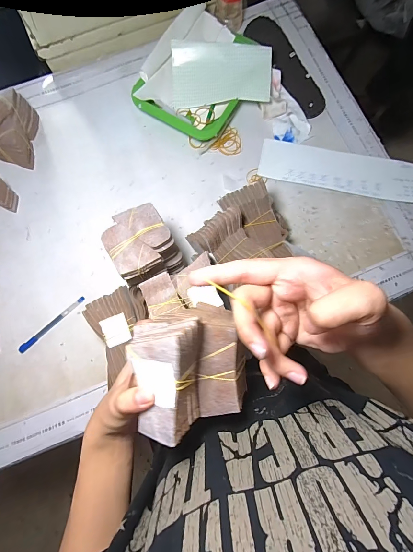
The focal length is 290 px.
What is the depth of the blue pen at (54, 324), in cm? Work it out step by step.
Edges: (18, 352), (84, 299)
True size across the view ≈ 15.6 cm
Size in the image = √((84 - 18)² + (352 - 299)²) = 85 px
Distance = focal length · true size / size in the image = 290 · 15.6 / 85 = 53.2 cm
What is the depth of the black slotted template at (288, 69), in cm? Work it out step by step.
Edges: (253, 19), (322, 112)
True size across the view ≈ 25.4 cm
Size in the image = √((322 - 253)² + (112 - 19)²) = 116 px
Distance = focal length · true size / size in the image = 290 · 25.4 / 116 = 63.5 cm
